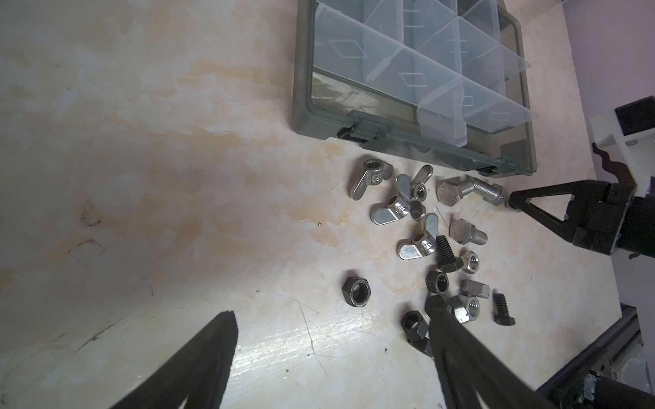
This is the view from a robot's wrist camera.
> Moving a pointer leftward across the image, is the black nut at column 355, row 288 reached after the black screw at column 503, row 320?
Yes.
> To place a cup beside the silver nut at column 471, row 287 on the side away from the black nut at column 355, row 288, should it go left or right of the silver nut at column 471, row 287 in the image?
Right.
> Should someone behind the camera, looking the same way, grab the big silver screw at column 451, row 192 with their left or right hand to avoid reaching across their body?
Right.
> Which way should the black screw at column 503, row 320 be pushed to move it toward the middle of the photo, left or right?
Left.
